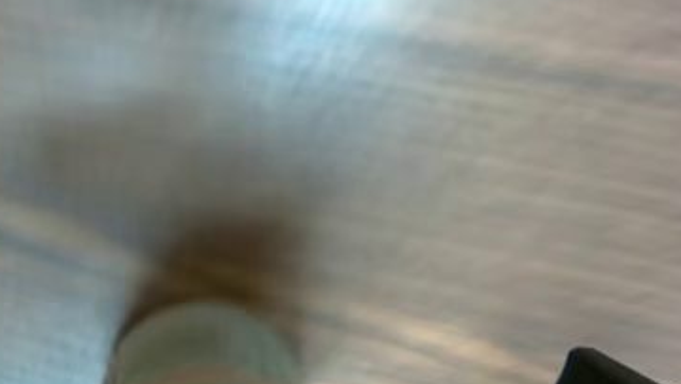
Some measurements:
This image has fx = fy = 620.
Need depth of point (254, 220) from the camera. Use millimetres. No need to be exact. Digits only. 205
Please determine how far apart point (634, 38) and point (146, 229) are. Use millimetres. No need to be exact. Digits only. 177
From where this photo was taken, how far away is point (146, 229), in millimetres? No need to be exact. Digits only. 197
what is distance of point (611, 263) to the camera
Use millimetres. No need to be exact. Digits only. 240
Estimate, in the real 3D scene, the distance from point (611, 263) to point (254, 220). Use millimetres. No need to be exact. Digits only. 131
